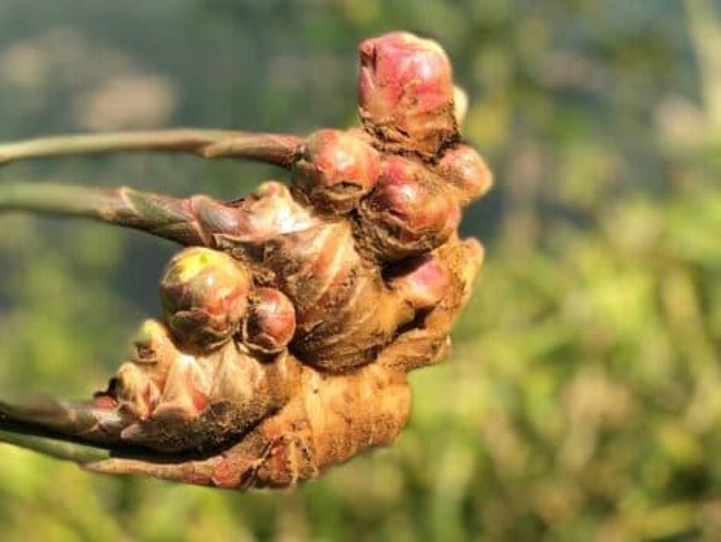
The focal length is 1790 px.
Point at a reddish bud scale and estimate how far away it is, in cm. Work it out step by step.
Position in the image: (407, 92)
Endpoints: (386, 34), (430, 154)
Size in the image = √((430 − 386)² + (154 − 34)²) = 128 px
Real size ≈ 3.2 cm
Depth = focal length × real size ÷ size in the image = 1790 × 3.2 ÷ 128 = 44.8 cm
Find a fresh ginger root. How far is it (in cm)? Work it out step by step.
Position in the image: (271, 299)
Endpoints: (36, 448), (481, 163)
Size in the image = √((481 − 36)² + (448 − 163)²) = 528 px
Real size ≈ 13.1 cm
Depth = focal length × real size ÷ size in the image = 1790 × 13.1 ÷ 528 = 44.4 cm
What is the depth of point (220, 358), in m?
0.444
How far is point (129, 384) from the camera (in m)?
0.435
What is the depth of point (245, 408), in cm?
44.3
